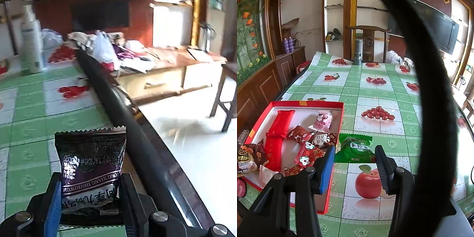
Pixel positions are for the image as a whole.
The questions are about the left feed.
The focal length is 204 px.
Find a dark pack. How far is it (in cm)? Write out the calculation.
Pixel: (90, 166)
Endpoints: (89, 130), (97, 207)
Size in pixels = √((97 - 89)² + (207 - 130)²) = 77 px
Actual size ≈ 4.6 cm
Depth = focal length · actual size / size in pixels = 204 · 4.6 / 77 = 12.2 cm
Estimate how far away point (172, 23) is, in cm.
173.8
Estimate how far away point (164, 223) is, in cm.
7.1
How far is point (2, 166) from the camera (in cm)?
25.0
